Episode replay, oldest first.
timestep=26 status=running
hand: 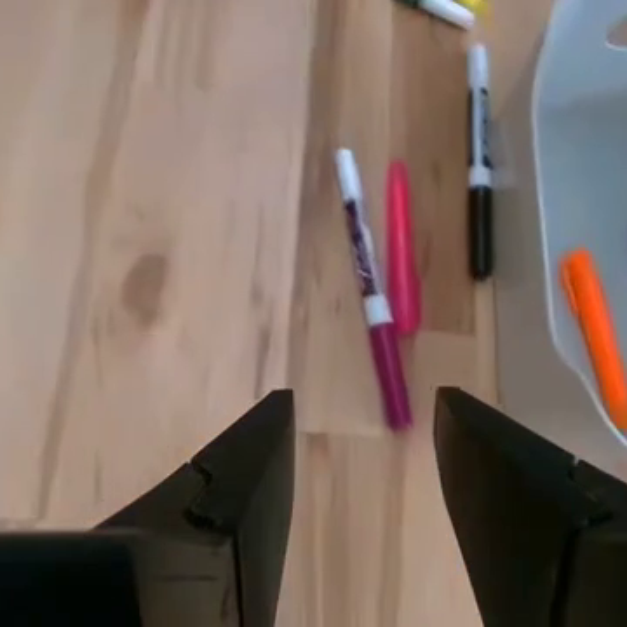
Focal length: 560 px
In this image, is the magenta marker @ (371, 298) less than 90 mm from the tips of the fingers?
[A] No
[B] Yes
A
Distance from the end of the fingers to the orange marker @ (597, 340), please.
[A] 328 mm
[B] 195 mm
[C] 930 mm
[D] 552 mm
B
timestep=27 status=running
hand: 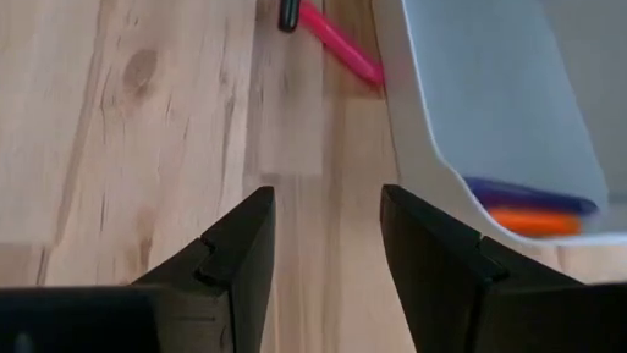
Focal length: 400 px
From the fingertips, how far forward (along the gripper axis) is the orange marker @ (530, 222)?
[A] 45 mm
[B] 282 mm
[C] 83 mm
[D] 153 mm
C
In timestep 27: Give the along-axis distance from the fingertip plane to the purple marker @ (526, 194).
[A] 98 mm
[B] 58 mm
A
